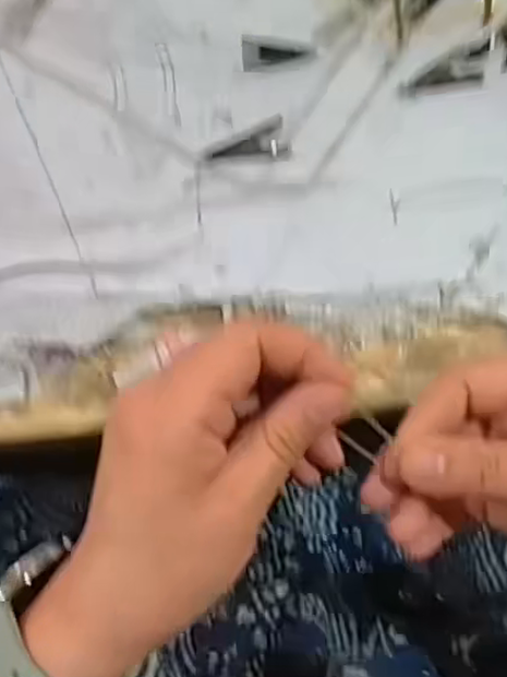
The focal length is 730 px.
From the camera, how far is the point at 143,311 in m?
0.346

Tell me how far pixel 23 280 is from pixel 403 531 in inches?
8.40

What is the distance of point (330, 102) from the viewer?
1.210 ft

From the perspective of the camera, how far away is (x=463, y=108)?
0.364 meters

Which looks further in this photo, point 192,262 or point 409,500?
point 192,262

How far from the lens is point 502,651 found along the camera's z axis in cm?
38.5

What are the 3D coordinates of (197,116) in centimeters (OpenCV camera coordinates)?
(-2.7, -10.8, 36.8)

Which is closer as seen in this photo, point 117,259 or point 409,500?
point 409,500

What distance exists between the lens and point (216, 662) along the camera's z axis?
37.9 cm

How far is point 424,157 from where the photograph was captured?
0.359 metres

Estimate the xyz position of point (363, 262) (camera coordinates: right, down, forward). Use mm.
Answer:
(52, -35, 347)

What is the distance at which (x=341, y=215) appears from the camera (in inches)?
13.88

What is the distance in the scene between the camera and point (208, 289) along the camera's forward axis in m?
0.346

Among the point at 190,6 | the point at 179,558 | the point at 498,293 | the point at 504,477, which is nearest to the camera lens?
the point at 179,558

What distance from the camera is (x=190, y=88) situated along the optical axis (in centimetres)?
37.3

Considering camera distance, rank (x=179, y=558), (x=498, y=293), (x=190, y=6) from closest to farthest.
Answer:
(x=179, y=558) < (x=498, y=293) < (x=190, y=6)

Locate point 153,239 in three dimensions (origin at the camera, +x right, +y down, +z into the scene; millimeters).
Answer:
(-48, -46, 352)

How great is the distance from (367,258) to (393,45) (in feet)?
0.359

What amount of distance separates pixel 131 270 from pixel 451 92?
0.177 metres

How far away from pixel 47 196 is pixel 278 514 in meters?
0.259

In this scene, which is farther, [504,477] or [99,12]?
[99,12]

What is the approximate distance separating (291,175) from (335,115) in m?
0.038

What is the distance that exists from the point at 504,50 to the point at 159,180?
0.179m
